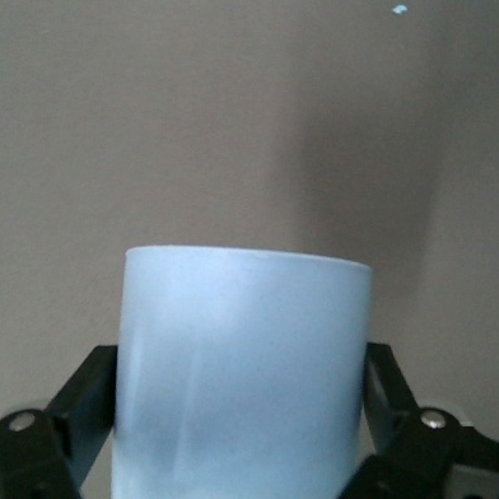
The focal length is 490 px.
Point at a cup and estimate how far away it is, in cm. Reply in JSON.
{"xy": [242, 340], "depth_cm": 12.3}
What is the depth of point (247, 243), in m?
0.29
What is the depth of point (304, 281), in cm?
12.6
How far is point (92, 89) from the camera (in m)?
0.29
